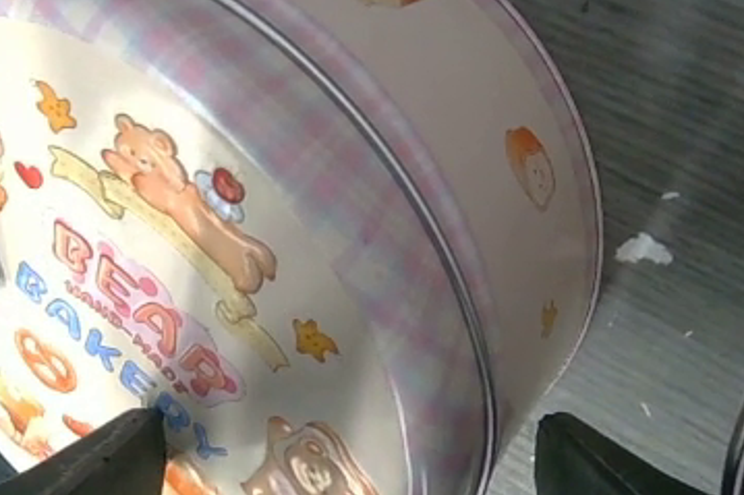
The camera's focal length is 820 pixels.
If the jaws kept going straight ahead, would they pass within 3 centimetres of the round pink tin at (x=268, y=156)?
no
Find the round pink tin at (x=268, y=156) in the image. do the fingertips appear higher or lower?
lower
